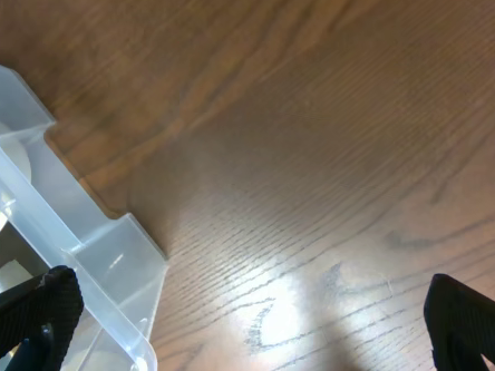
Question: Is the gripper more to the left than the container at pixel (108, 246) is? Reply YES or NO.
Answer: NO

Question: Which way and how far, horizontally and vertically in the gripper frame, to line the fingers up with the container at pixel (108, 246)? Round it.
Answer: left: 11cm; down: 10cm

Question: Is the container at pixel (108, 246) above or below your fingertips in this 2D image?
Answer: above

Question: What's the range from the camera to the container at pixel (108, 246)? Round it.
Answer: 29cm

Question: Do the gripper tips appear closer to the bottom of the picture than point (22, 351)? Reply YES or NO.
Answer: NO

